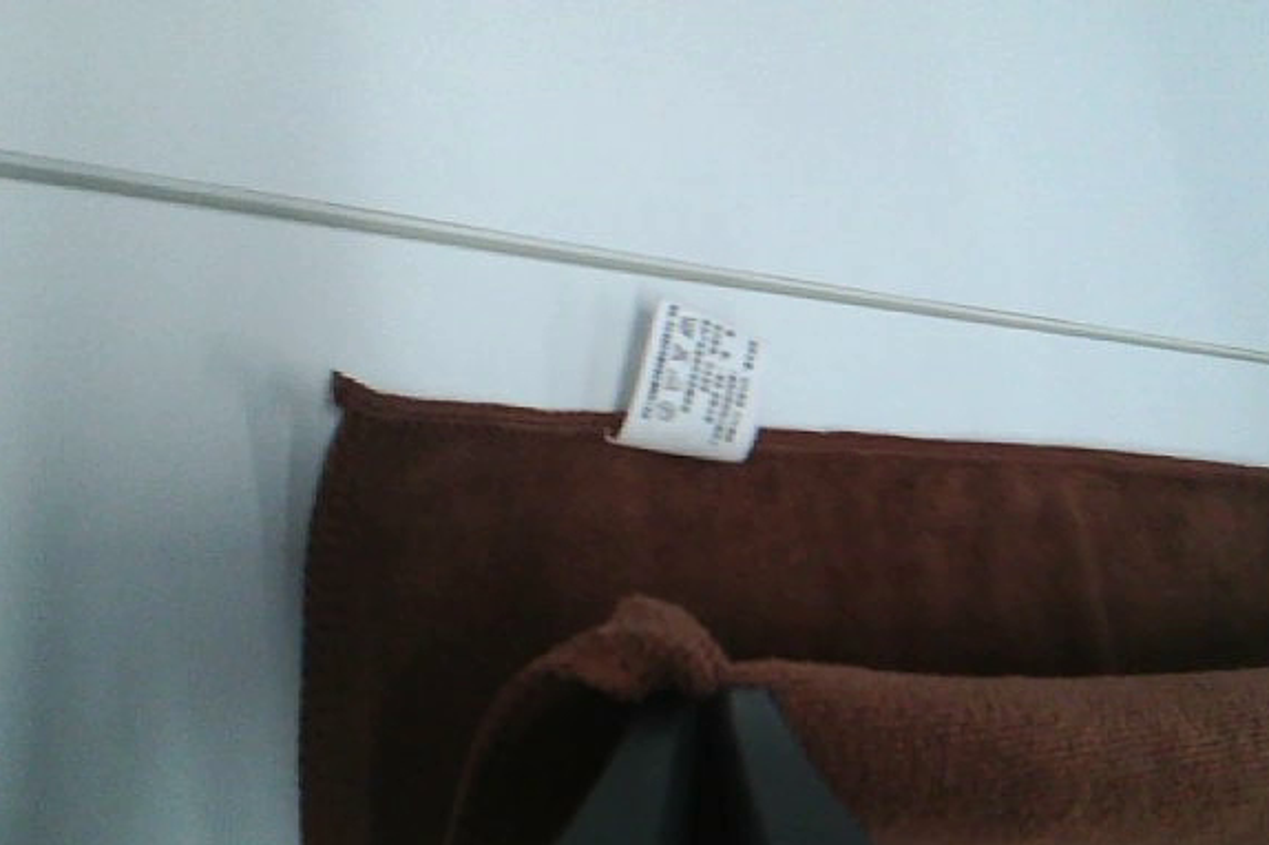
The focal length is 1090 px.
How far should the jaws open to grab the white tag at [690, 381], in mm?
25 millimetres.
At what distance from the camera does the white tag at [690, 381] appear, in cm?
21.5 centimetres.
